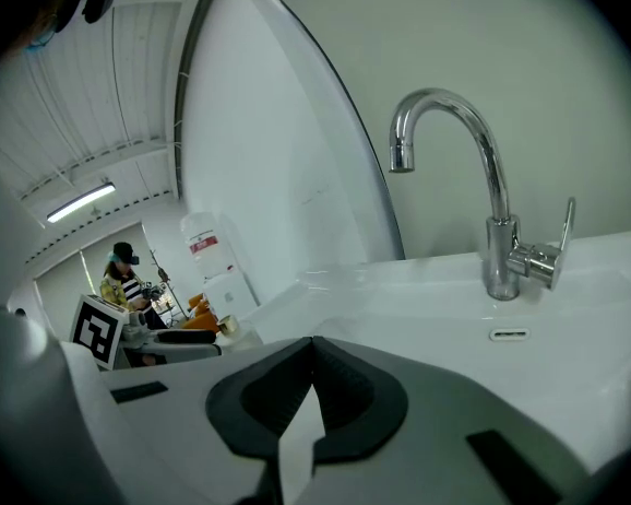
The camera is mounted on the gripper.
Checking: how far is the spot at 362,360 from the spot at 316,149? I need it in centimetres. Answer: about 40.6 centimetres
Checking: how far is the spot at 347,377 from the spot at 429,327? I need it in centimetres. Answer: about 20.7 centimetres
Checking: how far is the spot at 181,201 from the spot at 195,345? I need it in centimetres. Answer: about 447.0 centimetres
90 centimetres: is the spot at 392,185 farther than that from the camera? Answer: no
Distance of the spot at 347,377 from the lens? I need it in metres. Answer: about 0.068 metres
